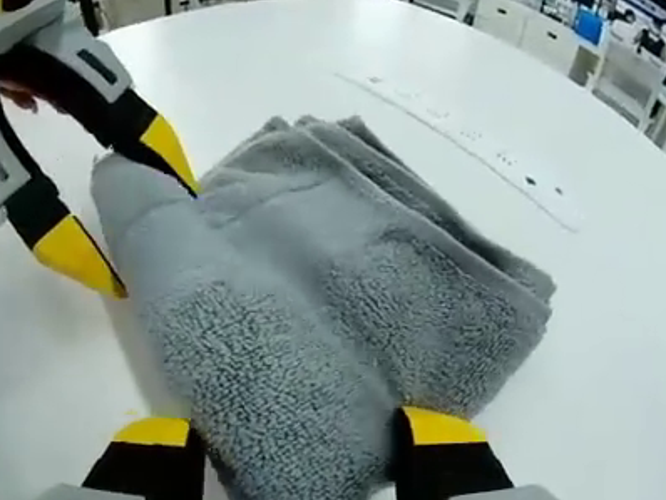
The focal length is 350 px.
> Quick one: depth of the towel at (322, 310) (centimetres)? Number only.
12.8
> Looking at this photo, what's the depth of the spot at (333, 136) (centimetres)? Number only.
19.0
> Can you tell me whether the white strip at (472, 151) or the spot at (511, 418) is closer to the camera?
spot at (511, 418)
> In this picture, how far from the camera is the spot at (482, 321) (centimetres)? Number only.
13.0
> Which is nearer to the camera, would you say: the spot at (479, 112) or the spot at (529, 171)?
spot at (529, 171)
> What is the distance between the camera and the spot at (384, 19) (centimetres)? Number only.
61.1
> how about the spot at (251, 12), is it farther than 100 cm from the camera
No
